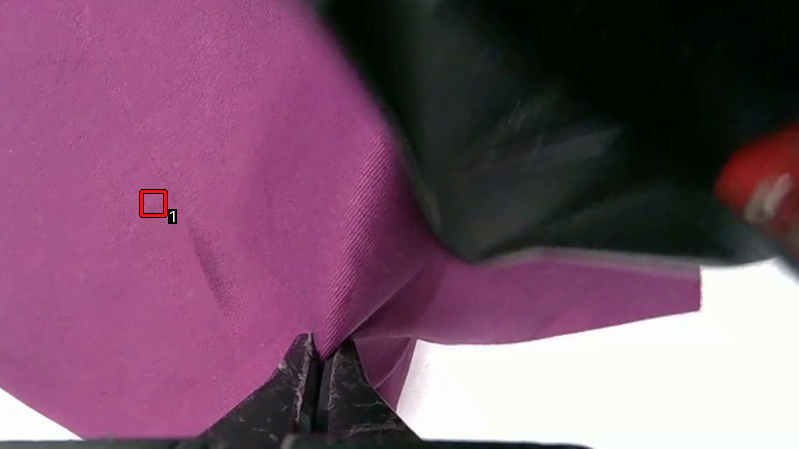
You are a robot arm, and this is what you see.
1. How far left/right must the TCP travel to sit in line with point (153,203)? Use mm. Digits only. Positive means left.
58
